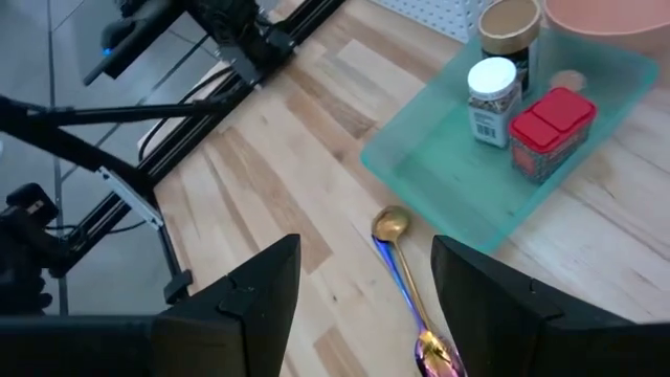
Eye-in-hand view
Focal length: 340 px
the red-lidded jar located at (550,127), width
63 millimetres
